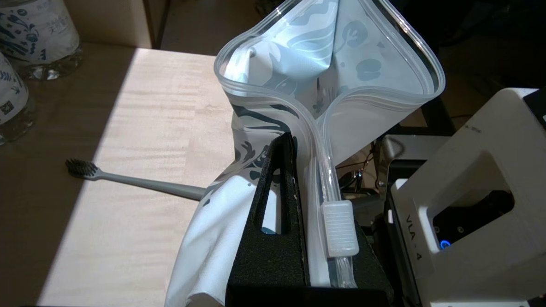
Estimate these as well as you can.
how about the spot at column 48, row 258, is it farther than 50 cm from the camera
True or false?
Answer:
False.
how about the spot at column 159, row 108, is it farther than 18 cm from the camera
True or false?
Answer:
True.
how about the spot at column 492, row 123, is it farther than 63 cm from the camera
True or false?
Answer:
False.
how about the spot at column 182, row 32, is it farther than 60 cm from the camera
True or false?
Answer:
True.
